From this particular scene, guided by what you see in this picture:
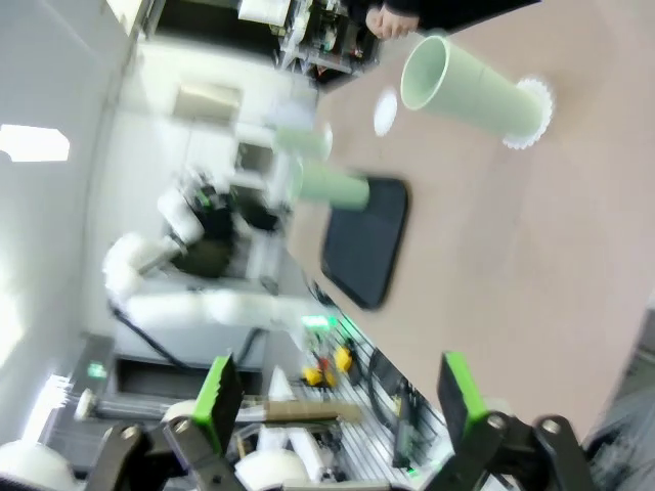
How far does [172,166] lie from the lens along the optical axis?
4153 millimetres

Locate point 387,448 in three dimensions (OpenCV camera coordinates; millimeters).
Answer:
(143, 460, 808)

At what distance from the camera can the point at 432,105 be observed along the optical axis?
1.132ft

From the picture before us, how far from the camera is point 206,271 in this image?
14.124 ft

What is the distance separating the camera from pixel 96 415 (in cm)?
71.7

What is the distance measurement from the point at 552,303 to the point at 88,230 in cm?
491.3

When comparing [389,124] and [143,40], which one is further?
[143,40]

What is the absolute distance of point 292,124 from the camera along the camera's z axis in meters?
4.323

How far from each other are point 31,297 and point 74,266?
3.780ft

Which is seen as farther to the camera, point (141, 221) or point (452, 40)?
point (141, 221)

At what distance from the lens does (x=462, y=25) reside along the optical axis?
738 millimetres

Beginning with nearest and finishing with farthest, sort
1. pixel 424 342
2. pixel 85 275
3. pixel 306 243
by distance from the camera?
pixel 424 342 → pixel 306 243 → pixel 85 275

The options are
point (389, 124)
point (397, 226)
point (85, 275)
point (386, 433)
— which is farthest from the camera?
point (85, 275)

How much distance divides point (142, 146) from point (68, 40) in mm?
1813

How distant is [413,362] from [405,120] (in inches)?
17.60

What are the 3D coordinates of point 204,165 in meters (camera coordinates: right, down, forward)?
(-1.509, -1.127, 4.260)

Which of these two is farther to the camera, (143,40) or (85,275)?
(85,275)

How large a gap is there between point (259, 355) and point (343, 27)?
13.141 feet

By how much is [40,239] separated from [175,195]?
2560mm

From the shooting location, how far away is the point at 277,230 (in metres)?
4.697

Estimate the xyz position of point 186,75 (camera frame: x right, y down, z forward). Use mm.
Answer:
(-1730, -2235, 3940)

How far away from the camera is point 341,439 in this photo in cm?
99.9

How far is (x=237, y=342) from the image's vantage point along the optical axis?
15.211ft
